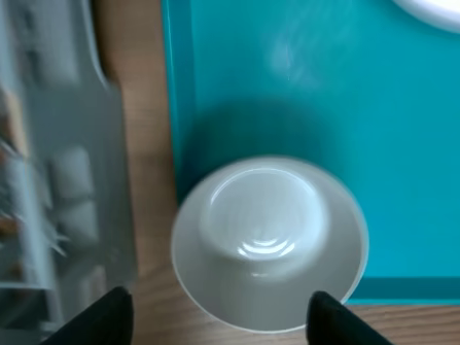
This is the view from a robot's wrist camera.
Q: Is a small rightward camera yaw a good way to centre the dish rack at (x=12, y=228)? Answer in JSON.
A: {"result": "no"}
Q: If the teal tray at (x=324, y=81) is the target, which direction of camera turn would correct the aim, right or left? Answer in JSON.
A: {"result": "right"}
